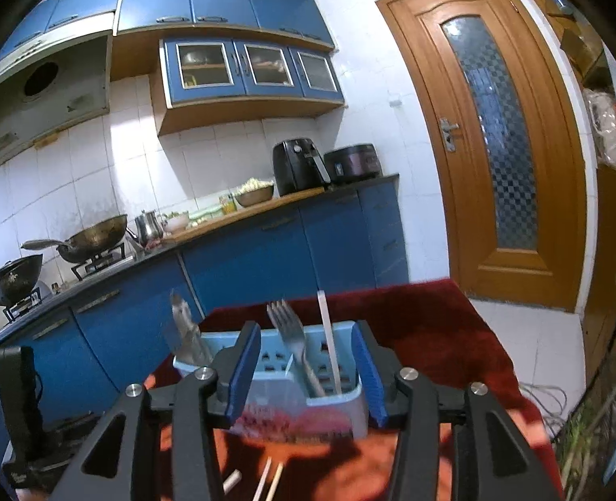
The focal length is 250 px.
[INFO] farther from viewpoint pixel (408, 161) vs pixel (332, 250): Pixel (408, 161).
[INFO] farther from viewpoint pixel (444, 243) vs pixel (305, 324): Pixel (444, 243).
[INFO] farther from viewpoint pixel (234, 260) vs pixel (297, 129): Pixel (297, 129).
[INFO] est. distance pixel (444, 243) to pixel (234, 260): 1.16 meters.
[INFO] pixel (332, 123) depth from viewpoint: 1.54 meters.
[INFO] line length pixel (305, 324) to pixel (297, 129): 1.44 meters.
